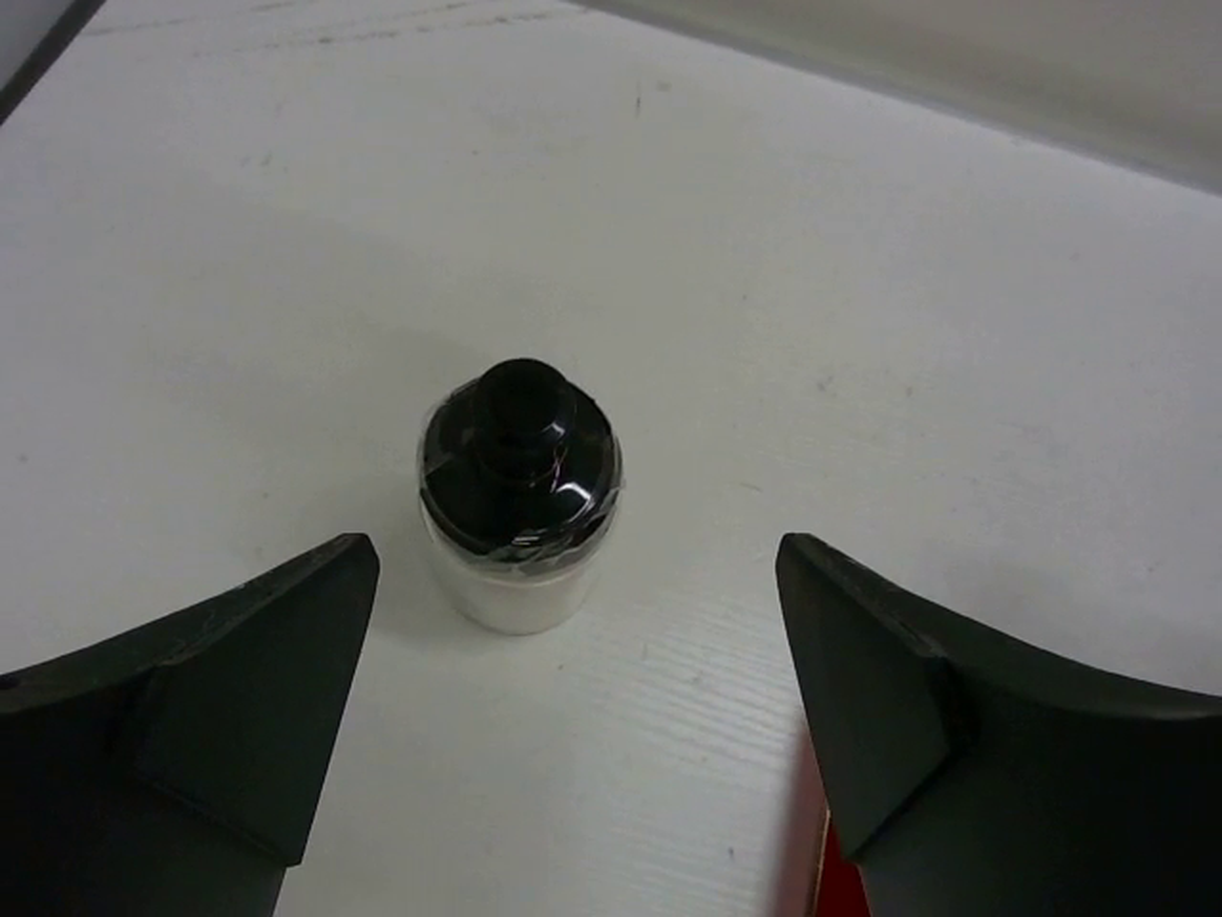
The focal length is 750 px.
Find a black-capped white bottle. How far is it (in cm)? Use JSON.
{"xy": [520, 491], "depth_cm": 19.5}
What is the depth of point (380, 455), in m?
0.318
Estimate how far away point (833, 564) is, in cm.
12.0
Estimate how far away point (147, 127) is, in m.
0.371
